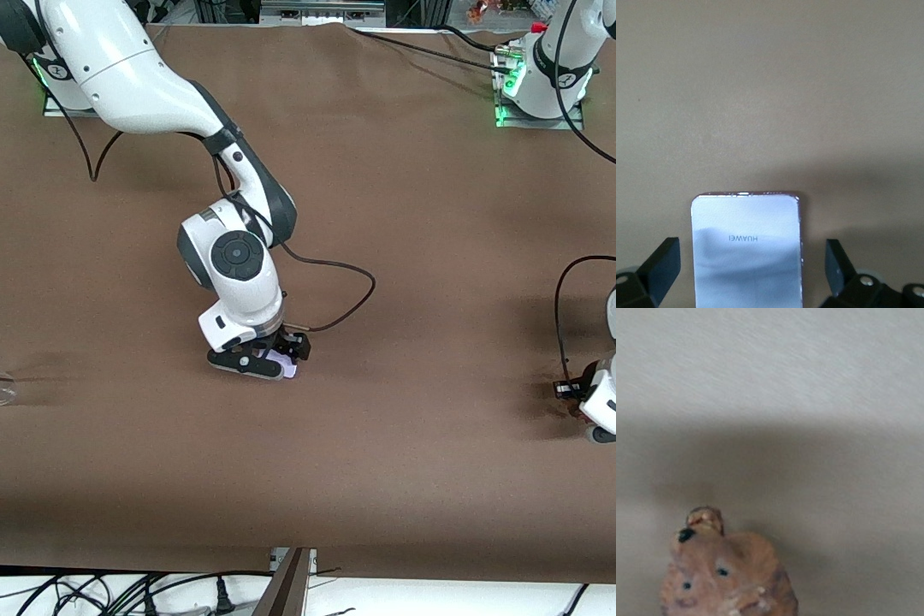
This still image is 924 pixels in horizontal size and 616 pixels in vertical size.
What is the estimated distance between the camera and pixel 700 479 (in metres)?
0.173

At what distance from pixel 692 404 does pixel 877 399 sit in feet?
0.215

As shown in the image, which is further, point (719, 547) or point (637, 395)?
point (637, 395)

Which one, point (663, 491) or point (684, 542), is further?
point (663, 491)

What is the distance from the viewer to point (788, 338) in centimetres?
16.8

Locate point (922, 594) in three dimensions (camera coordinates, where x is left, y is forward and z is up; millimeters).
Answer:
(-58, 181, -51)

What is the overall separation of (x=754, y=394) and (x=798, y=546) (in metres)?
0.058

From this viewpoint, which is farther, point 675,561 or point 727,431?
point 727,431

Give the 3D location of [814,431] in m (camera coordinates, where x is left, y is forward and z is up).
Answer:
(-0.016, 0.172, 0.011)

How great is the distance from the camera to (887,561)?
0.179 m

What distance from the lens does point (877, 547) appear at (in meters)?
0.178

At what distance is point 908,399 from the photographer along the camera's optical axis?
0.171 metres

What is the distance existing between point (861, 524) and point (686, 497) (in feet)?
0.215

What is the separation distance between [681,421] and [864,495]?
2.81 inches

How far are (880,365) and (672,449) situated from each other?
80mm

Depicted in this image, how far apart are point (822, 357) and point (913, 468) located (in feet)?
0.169

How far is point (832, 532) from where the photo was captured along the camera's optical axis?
177mm

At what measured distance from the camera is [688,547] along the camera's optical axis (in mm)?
108

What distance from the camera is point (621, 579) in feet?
0.580

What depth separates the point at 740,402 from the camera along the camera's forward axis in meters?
0.170

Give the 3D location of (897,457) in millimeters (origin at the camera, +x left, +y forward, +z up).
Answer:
(-46, 174, 2)
